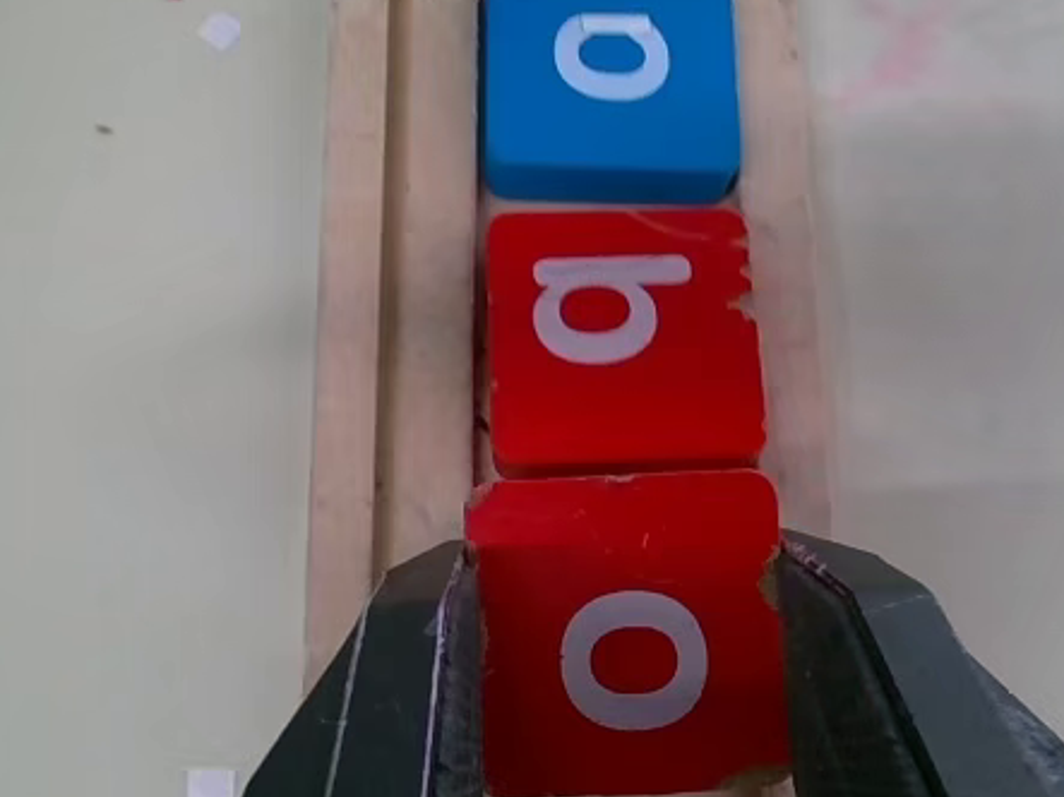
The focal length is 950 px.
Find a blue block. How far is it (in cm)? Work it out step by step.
Pixel: (635, 123)
Edge pixels: (486, 73), (733, 73)
Size in the image = 733 - 486 = 247 px
True size ≈ 3.1 cm
Depth = focal length × true size / size in the image = 950 × 3.1 / 247 = 11.9 cm
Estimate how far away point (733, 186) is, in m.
0.118
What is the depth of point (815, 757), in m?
0.082
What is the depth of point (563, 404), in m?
0.108
